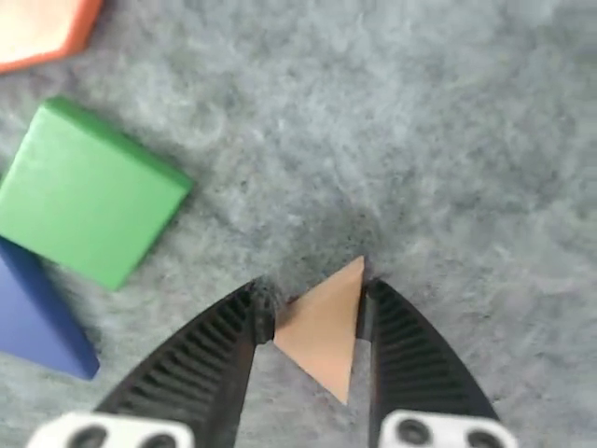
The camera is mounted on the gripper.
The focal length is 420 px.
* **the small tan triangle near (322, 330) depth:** 12.0 centimetres
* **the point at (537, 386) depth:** 13.7 centimetres
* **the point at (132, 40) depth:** 9.5 centimetres
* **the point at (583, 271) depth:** 11.9 centimetres
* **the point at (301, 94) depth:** 10.0 centimetres
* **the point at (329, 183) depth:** 10.8 centimetres
